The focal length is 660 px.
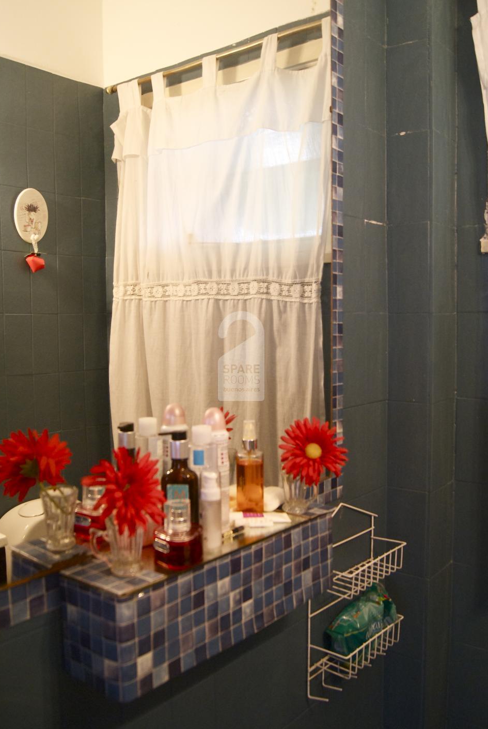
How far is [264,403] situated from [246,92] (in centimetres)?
68

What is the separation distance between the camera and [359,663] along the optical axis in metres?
1.79

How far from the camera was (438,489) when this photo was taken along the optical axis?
185 centimetres

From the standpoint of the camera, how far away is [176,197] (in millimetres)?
1288

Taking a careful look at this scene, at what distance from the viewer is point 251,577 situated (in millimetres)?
1216

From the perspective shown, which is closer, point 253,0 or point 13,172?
point 13,172

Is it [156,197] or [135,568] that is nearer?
[135,568]

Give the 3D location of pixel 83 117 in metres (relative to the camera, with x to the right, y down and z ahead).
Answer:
(-0.26, -0.40, 1.05)

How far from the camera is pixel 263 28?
1.41m

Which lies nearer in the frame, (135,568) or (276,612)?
(135,568)

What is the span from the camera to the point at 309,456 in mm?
1415

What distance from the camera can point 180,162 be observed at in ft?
4.26

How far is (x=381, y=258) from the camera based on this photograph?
183cm

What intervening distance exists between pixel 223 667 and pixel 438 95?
4.99 feet

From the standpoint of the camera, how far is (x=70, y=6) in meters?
1.03

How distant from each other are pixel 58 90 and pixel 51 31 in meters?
0.08

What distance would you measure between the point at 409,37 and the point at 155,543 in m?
1.48

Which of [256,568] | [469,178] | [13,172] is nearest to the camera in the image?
[13,172]

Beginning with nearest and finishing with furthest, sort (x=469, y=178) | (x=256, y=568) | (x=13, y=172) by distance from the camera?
(x=13, y=172), (x=256, y=568), (x=469, y=178)

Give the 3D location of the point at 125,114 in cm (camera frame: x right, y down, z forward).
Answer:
(-20, -43, 113)

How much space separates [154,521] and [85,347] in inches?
12.0

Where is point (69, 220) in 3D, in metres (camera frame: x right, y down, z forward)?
(-0.28, -0.23, 1.05)

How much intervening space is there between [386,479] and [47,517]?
1088 millimetres
